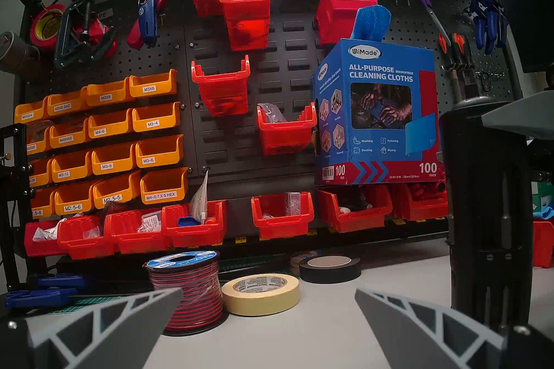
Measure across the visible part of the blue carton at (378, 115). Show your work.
Actual size ≈ 23.4 cm
Edges: (376, 42), (380, 183)
Size in pixels = √((380 - 376)² + (183 - 42)²) = 141 px
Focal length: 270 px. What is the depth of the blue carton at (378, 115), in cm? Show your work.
Distance = focal length × actual size / size in pixels = 270 × 23.4 / 141 = 44.8 cm
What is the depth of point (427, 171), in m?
0.448
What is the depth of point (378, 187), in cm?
47.9
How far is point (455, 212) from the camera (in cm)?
17.5
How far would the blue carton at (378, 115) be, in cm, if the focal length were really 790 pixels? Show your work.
Distance = focal length × actual size / size in pixels = 790 × 23.4 / 141 = 131.1 cm
